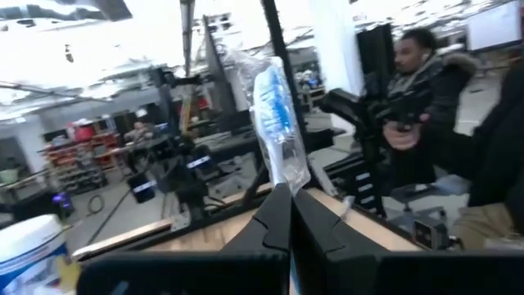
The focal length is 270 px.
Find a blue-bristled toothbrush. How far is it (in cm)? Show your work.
Location: (273, 124)
Edges: (255, 128), (291, 121)
Size in pixels = √((291 - 255)² + (128 - 121)²) = 37 px
Actual size ≈ 1.6 cm
Distance = focal length × actual size / size in pixels = 270 × 1.6 / 37 = 11.7 cm
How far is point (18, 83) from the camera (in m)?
3.43
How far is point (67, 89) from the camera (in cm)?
361.5
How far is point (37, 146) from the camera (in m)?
3.56
